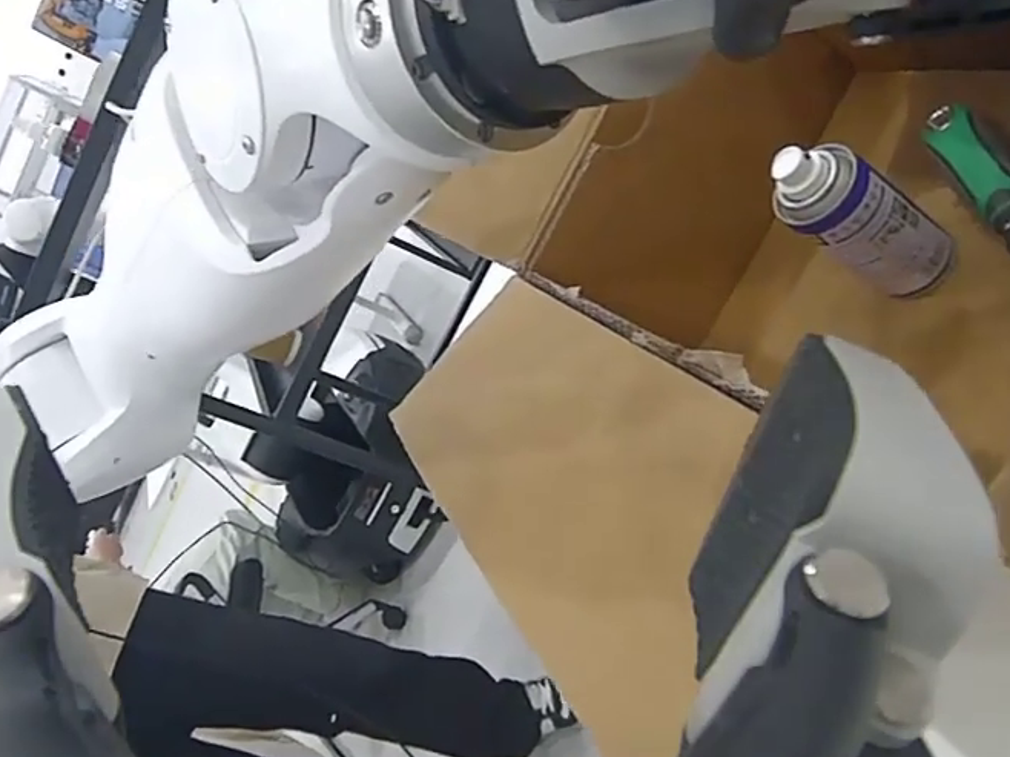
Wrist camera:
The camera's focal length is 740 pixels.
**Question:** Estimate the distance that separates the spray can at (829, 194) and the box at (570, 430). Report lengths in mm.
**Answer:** 171

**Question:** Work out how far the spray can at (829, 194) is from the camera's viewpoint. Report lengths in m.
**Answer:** 0.352

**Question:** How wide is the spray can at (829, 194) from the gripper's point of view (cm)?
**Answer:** 4.3

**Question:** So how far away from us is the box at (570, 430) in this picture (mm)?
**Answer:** 333

